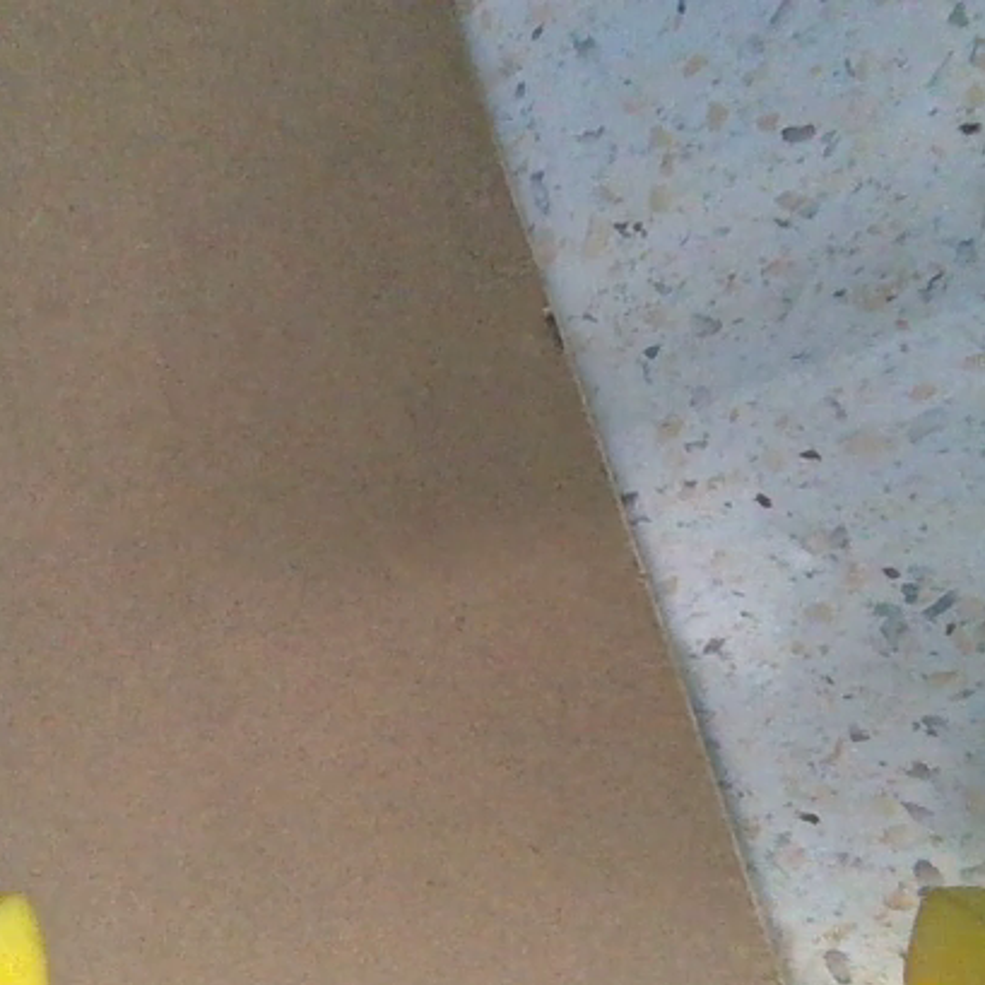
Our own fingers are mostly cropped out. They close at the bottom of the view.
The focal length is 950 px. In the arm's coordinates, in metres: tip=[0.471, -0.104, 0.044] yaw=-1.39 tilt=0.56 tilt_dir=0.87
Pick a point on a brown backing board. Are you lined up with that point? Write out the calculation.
Brown backing board: at (162, 571)
Where the gripper would land: (557, 850)
Error right in the picture ≈ -0.061 m
Error up in the picture ≈ 0.035 m
Picture right, in the arm's axes = (cos(yaw), sin(yaw)) = (cos(-1.39), sin(-1.39)) = (0.180, -0.984)
Picture up, in the arm's axes = (-sin(yaw), cos(yaw)) = (0.984, 0.180)
Move = error right · picture right + error up · picture up = -0.061 · (0.180, -0.984) + 0.035 · (0.984, 0.180) = (0.023, 0.066) m
Target = tip + move = (0.471, -0.104) + (0.023, 0.066) = (0.494, -0.038) m
Distance to move = √(0.023² + 0.066²) = 0.070 m
Lined up (within 0.02 m)? 0.070 ≥ 0.02, so no
